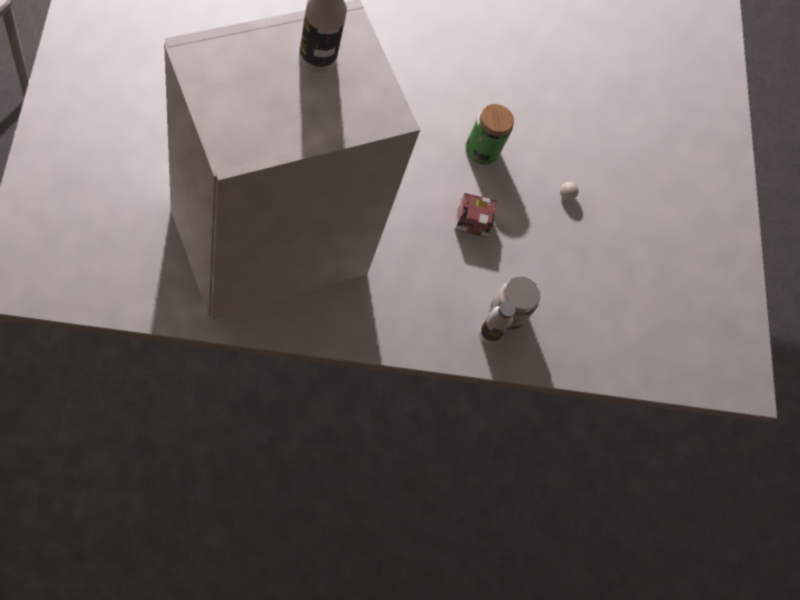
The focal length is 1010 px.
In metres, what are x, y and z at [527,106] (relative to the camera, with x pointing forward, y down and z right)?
(2.251, -0.429, 0.283)

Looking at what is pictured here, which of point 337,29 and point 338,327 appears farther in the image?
point 338,327

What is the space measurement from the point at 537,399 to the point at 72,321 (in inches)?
58.27

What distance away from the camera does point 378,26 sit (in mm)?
2264

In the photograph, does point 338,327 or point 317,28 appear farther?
point 338,327

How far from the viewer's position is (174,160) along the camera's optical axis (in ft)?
5.770

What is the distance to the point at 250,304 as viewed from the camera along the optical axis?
75.51 inches

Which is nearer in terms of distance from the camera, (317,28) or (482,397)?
(317,28)

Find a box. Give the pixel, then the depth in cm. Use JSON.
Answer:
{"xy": [475, 215], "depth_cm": 204.9}

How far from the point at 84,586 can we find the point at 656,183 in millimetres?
1672

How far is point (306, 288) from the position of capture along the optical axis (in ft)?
6.412

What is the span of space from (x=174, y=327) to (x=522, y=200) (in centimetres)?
77.3

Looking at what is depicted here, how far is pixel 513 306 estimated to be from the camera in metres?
1.897

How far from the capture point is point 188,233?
6.078 feet

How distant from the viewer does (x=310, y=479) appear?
2.710 m

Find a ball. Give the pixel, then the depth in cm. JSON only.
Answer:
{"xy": [569, 191], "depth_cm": 213.7}

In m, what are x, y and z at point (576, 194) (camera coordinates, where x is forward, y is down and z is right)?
(2.143, -0.223, 0.373)

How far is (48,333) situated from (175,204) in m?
1.023

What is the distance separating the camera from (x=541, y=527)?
2.775 metres
